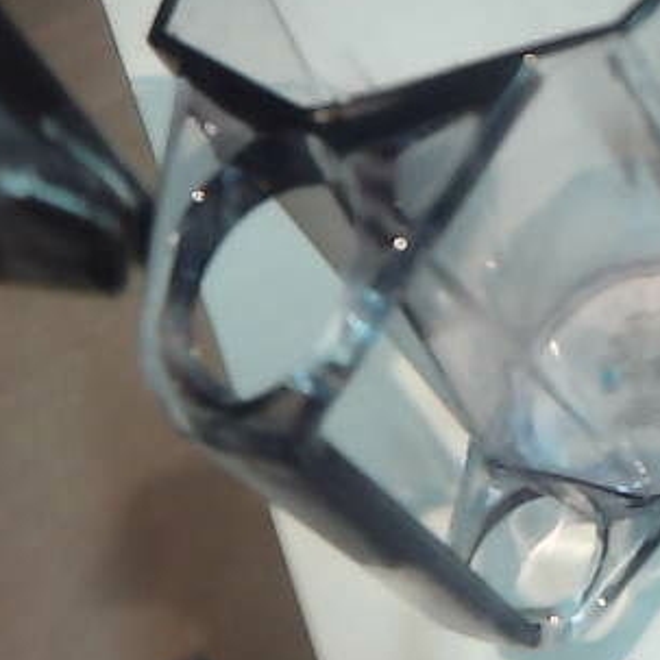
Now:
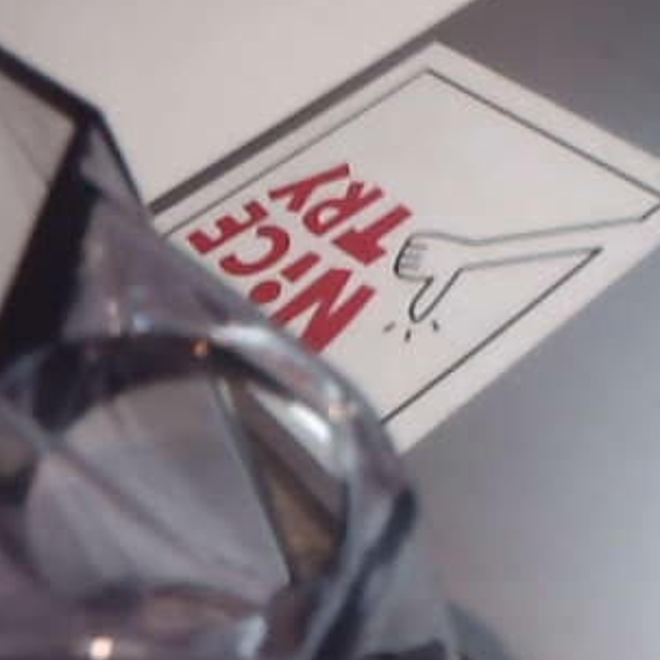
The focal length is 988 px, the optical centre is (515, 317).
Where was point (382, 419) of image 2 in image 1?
out of view
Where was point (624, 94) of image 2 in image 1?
out of view
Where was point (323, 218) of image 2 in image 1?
out of view
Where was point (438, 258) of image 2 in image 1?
out of view
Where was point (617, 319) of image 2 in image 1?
out of view
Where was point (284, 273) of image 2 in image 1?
out of view
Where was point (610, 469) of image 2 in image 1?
out of view
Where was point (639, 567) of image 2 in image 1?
out of view
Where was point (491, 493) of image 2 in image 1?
out of view
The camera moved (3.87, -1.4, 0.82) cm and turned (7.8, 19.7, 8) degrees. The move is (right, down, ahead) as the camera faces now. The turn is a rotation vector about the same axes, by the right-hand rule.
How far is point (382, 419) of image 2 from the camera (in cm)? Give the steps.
Same point in image 1: out of view, so can't triangulate
Estimated depth ≈ 16.9 cm
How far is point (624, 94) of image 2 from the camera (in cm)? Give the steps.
Same point in image 1: out of view, so can't triangulate
Estimated depth ≈ 21.7 cm
